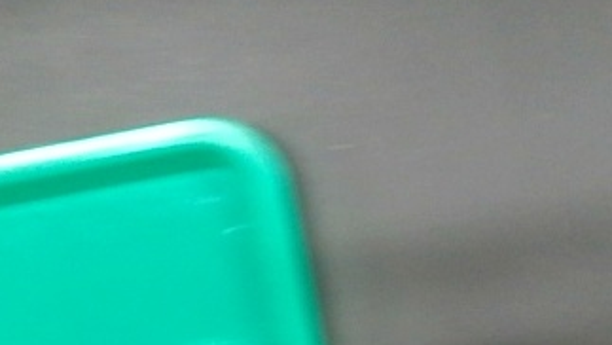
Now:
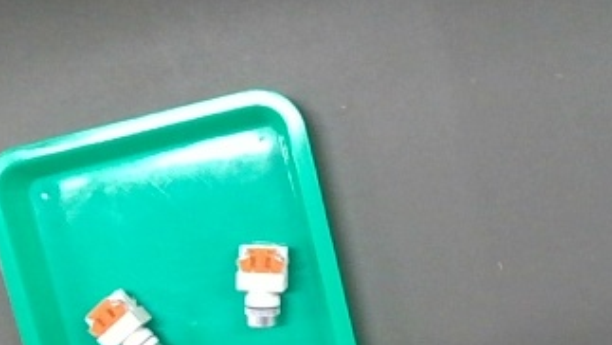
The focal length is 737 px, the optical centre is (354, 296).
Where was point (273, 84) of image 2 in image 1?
[234, 105]
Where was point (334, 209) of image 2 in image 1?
[323, 301]
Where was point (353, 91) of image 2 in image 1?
[359, 123]
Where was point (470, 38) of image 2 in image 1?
[544, 51]
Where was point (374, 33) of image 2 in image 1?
[396, 32]
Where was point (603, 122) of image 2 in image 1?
out of view
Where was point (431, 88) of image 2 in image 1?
[479, 123]
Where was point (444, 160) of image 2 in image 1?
[493, 233]
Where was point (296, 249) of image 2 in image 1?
out of view
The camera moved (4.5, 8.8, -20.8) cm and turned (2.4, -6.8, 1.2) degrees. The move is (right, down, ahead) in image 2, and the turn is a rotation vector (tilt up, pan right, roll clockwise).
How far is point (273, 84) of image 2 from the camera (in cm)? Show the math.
Match in image 1: (234, 105)
Lens distortion: small
Without the rotation = (234, 105) rotated by (-2.4, 6.8, -1.2) degrees = (320, 141)
Parallax in y = 141 - 84 = 57 px
Pixels from centre = 141 - 296 = -155 px
Depth = (focal length * move down - pixels from centre * move ahead) / parallax = (737 * 8.8 - (-155) * (-20.8)) / 57 = (6485.6 - 3224) / 57 = 3261.6 / 57 = 57.2 cm
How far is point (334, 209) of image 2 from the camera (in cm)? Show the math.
Match in image 1: (323, 301)
Lens distortion: small
Without the rotation = (323, 301) rotated by (-2.4, 6.8, -1.2) degrees = (411, 332)
Parallax in y = 332 - 209 = 123 px
Pixels from centre = 332 - 296 = 36 px
Depth = (focal length * move down - pixels from centre * move ahead) / parallax = (737 * 8.8 - 36 * (-20.8)) / 123 = (6485.6 - (-748.8)) / 123 = 7234.4 / 123 = 58.8 cm
